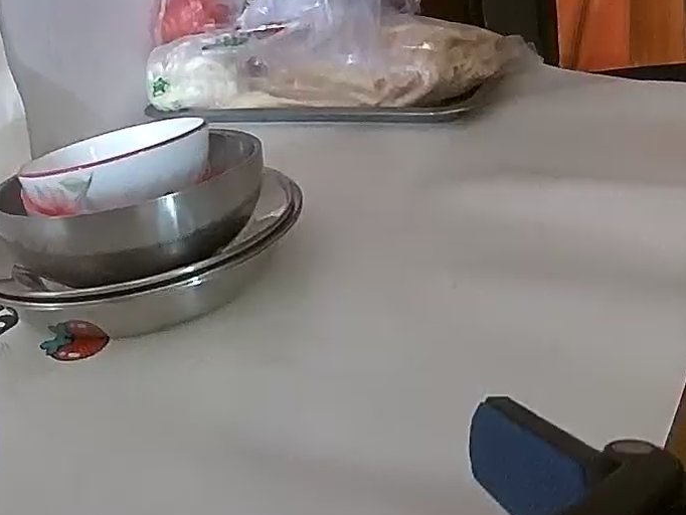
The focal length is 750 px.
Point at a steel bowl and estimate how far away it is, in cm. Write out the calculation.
Pixel: (113, 246)
Endpoints: (7, 244), (262, 183)
Size in pixels = sqrt((262 - 7)^2 + (244 - 183)^2) = 262 px
True size: about 11.7 cm
Depth = focal length * true size / size in pixels = 750 * 11.7 / 262 = 33.5 cm
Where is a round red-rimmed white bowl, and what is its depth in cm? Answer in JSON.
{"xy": [147, 161], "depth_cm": 30.7}
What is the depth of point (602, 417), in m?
0.215
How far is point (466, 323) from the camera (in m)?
0.284
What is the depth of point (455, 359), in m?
0.264
